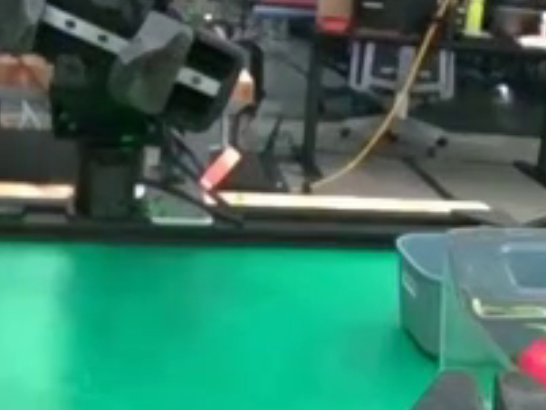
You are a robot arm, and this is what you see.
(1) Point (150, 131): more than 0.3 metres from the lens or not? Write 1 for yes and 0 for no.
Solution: 1
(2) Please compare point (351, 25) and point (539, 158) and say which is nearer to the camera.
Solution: Point (351, 25)
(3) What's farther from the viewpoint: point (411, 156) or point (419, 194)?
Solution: Point (411, 156)
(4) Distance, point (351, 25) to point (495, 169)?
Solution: Around 1.18 metres
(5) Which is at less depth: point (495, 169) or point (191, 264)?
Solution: Point (191, 264)
